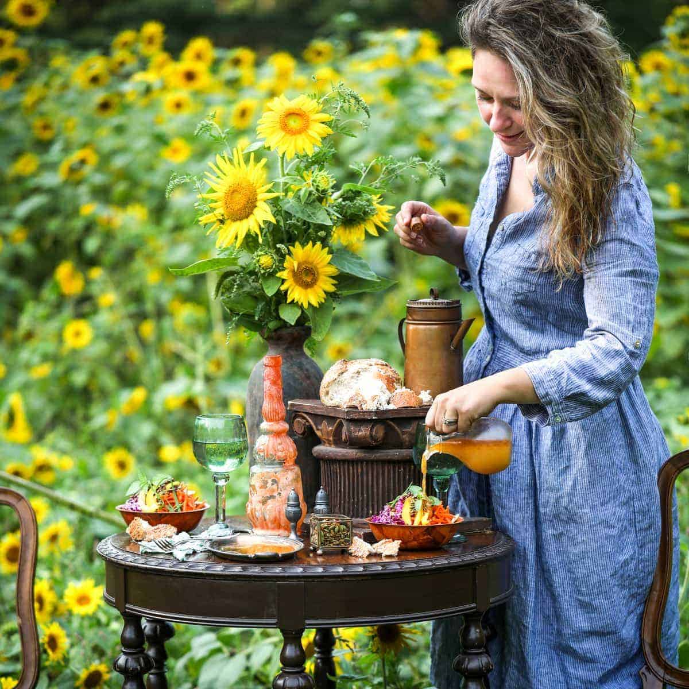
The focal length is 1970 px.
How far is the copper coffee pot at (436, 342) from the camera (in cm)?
402.3
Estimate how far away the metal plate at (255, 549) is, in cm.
355.3
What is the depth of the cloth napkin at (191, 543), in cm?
366.2
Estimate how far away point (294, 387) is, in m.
4.23
